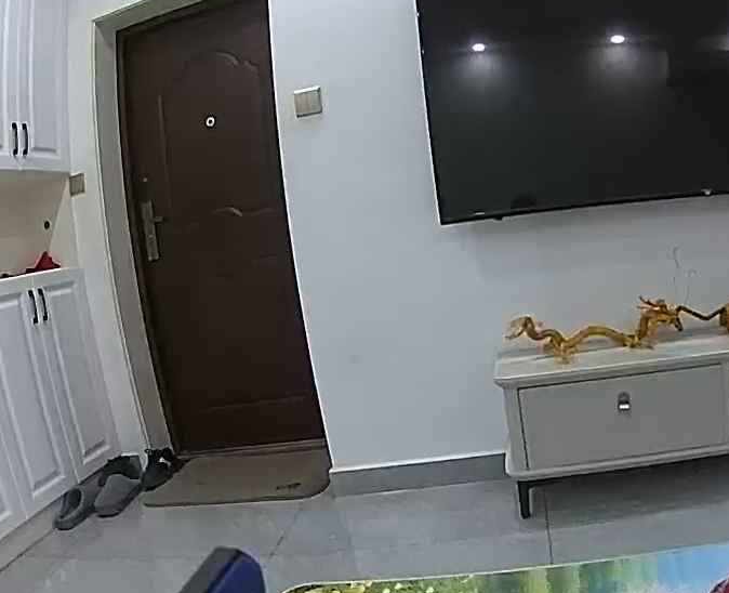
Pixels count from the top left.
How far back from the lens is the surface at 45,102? 8.5 feet
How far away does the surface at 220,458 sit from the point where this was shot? 9.2 feet
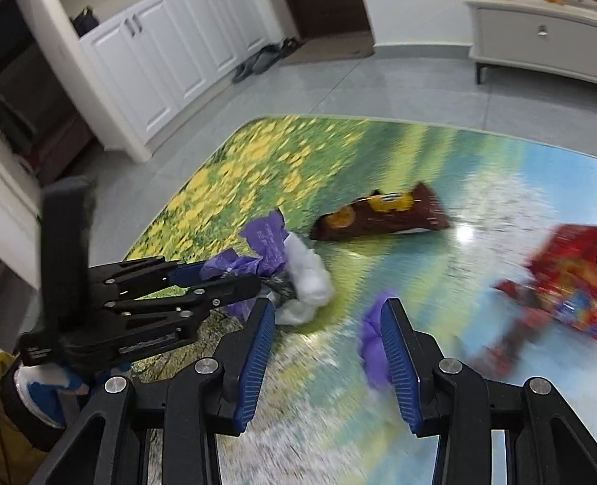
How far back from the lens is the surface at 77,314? 0.5 feet
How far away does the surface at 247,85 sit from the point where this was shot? 6.6 feet
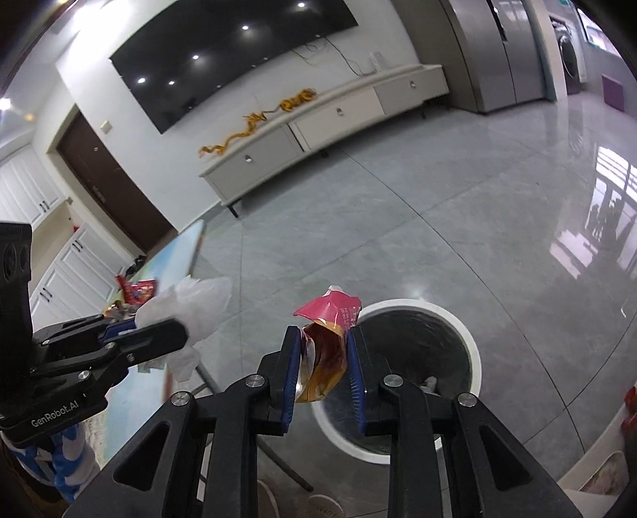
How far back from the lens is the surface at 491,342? 1.5 feet
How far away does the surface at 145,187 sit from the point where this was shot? 5.0 feet
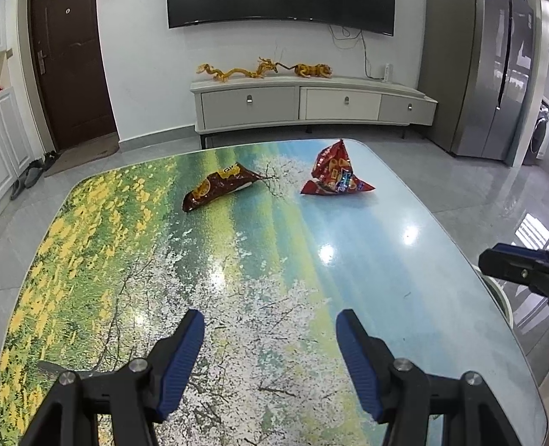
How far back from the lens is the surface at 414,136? 6.2 feet
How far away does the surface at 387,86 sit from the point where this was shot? 5.3 feet
